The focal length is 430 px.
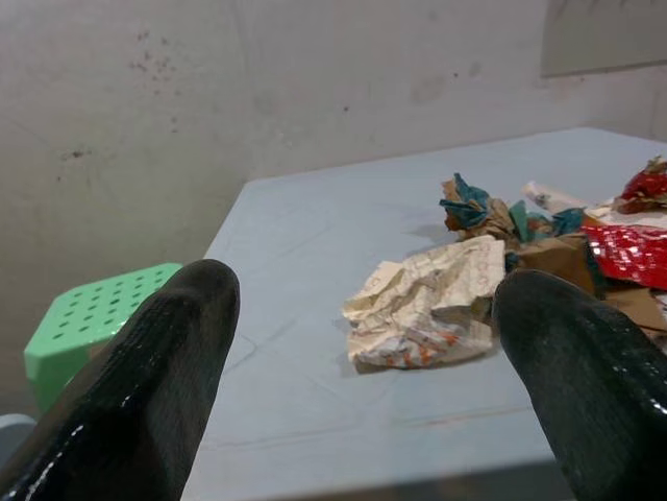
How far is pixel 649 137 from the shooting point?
0.958 metres

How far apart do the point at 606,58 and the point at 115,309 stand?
3.577 feet

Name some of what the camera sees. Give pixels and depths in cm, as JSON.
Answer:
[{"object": "white paper", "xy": [427, 302], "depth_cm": 29.8}]

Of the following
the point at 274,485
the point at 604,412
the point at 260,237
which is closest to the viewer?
the point at 604,412

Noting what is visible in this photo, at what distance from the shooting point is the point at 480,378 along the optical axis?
0.267m

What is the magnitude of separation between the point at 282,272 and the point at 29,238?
737 millimetres

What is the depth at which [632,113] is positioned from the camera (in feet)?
3.073

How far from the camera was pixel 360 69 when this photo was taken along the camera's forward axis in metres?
0.873

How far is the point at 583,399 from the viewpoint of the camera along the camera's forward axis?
70 millimetres

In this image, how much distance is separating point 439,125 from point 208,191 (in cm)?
51.6

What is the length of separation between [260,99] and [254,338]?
0.655 meters

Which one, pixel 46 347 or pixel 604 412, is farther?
pixel 46 347

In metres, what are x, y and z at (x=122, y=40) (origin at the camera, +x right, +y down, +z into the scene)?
(-0.417, -0.409, 0.821)

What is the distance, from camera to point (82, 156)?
862 millimetres

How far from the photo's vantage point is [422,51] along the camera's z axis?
0.871 meters

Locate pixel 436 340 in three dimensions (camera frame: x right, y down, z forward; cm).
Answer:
(6.5, 5.9, 27.8)

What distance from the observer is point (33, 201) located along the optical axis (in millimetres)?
874

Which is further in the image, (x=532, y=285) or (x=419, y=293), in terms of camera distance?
(x=419, y=293)
